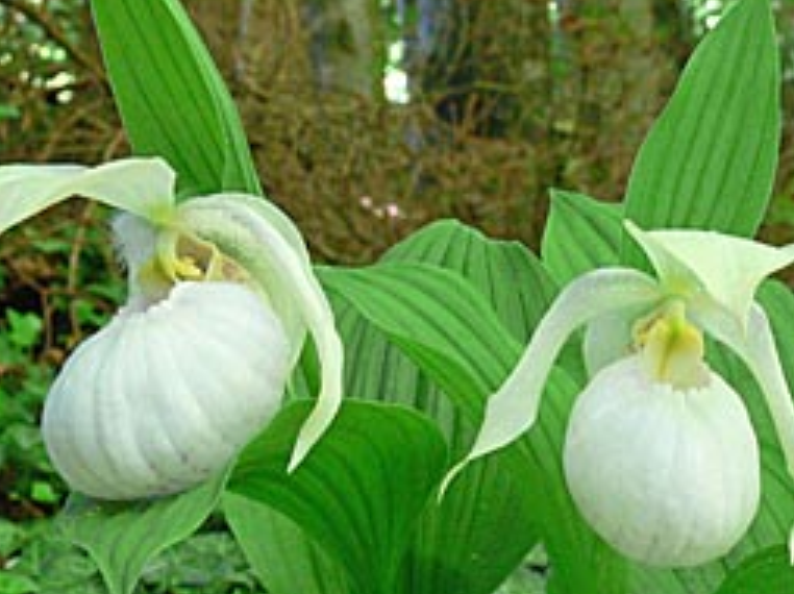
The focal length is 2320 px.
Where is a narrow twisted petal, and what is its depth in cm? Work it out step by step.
Position in the image: (282, 289)
Endpoints: (232, 195), (336, 414)
Apparent size = √((336 - 232)² + (414 - 195)²) = 242 px
Real size ≈ 5.2 cm
Depth = focal length · real size / apparent size = 2320 · 5.2 / 242 = 49.9 cm
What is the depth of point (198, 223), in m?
0.50
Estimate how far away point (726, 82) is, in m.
0.53
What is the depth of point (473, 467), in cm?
54.8
